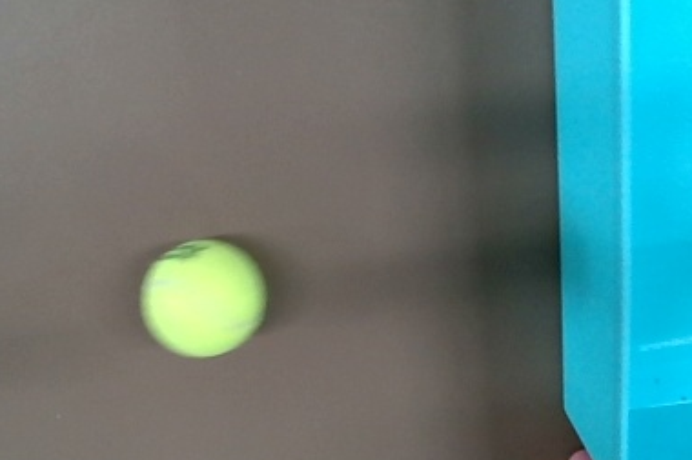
the small fuzzy yellow-green tennis ball at (203,299) grip opening: 7.2cm
the small fuzzy yellow-green tennis ball at (203,299) depth (from camera): 38.8cm
